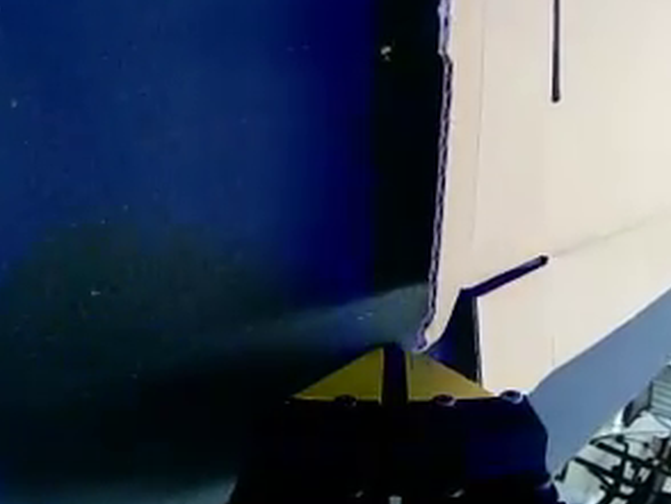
| estimated depth of the surface at column 560, row 468 (centimetres) | 19.5 |
| the surface at column 297, row 370 camera depth (centimetres) | 9.7 |
| the surface at column 336, row 117 range from camera (centimetres) | 8.8 |
| depth at the surface at column 206, row 131 (centimetres) | 7.5 |
| the surface at column 560, row 468 / the surface at column 336, row 117 distance (centimetres) | 19.9 |
| farther item, the surface at column 364, row 197 vs the surface at column 523, row 229 | surface at column 523, row 229 |
| the surface at column 471, row 210 depth estimate (centimetres) | 10.4 |
